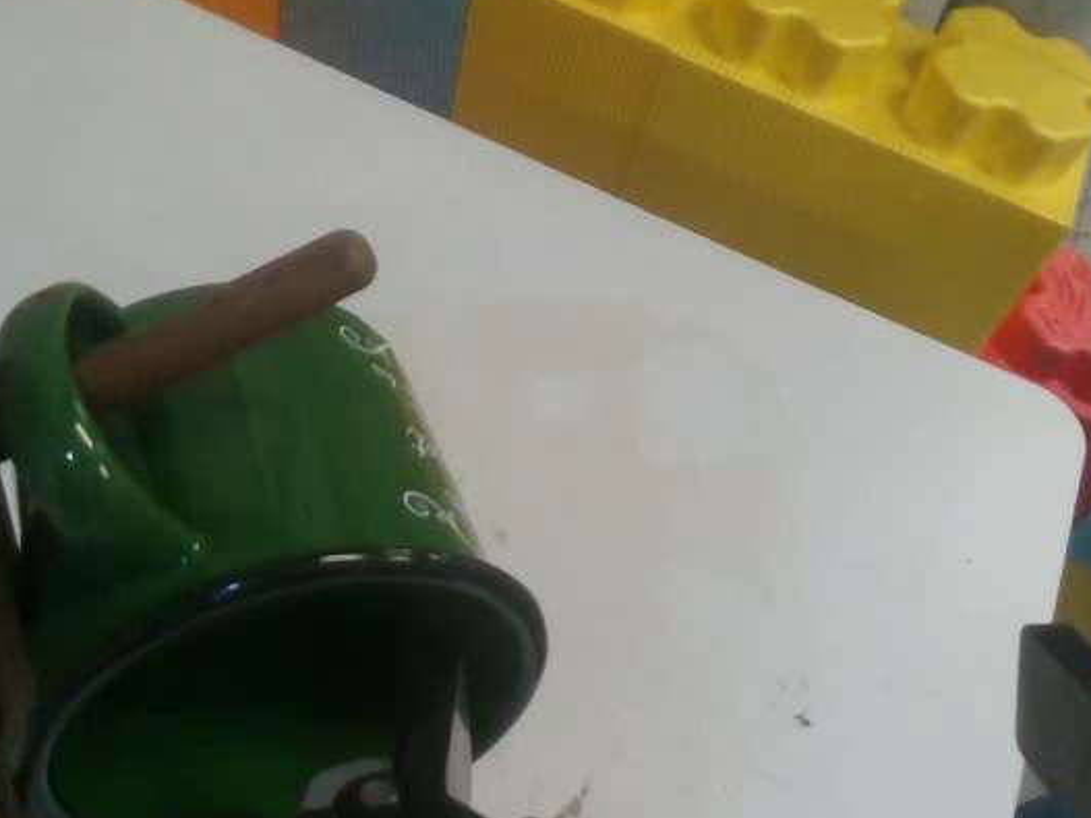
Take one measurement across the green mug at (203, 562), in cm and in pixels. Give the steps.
Real span ≈ 7.4 cm
Endpoints: (21, 575), (477, 544)
Apparent span = √((477 - 21)² + (575 - 544)²) = 457 px
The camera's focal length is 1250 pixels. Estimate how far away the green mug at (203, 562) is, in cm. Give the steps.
Distance from the camera = focal length × real span / apparent span = 1250 × 7.4 / 457 = 20.2 cm
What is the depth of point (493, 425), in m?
0.544
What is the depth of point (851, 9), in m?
0.868
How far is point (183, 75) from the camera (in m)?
0.628
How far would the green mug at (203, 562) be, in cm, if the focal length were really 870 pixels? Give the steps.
Distance from the camera = focal length × real span / apparent span = 870 × 7.4 / 457 = 14.1 cm
